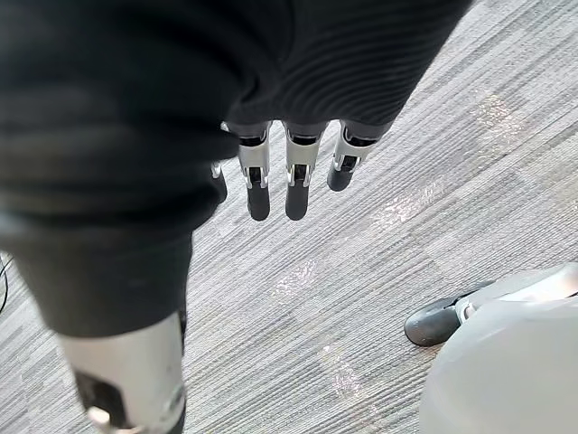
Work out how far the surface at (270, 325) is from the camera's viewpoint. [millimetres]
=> 632 mm
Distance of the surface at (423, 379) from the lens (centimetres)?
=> 49.0 cm
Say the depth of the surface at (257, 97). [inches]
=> 2.6 in
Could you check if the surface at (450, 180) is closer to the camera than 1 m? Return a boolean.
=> true
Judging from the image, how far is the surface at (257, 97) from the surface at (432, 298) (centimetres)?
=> 55.6 cm
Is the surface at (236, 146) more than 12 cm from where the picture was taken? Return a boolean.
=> false
